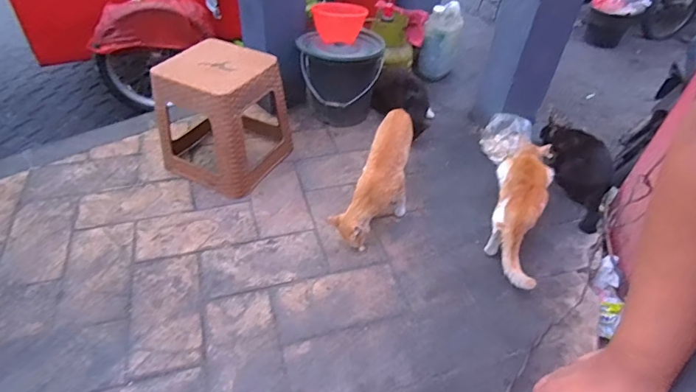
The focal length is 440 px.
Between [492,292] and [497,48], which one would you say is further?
[497,48]

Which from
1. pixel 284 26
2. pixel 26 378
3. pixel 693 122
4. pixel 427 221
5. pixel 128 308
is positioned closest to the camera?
pixel 693 122

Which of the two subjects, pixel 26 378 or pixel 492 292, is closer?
pixel 26 378

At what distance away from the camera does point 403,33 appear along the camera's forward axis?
201.0cm

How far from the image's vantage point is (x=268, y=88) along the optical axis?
1468mm

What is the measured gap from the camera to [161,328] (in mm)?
1122

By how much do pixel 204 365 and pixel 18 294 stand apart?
23.19 inches

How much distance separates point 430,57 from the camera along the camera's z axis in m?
2.144

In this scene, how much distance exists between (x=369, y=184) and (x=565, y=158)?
30.58 inches

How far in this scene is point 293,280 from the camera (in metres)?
1.244

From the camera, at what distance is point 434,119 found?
1.928 metres

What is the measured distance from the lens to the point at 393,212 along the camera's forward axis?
1472 millimetres

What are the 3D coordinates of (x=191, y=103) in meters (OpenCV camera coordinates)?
(-0.483, -0.285, 1.356)

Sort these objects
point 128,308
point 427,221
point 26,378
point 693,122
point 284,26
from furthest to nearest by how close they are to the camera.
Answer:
point 284,26, point 427,221, point 128,308, point 26,378, point 693,122

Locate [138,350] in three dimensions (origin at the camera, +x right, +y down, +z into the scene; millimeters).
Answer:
(-514, 379, 1077)

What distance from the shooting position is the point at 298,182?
1585mm

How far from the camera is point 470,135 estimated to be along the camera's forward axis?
1.858 m

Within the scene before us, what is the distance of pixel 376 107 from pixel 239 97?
2.642 feet

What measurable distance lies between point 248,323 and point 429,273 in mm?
532

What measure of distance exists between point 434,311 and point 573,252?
53.9 centimetres

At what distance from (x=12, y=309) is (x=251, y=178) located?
2.457 feet

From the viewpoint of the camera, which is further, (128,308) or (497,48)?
(497,48)

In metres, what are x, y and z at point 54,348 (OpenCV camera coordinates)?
(-0.714, 0.371, 1.070)
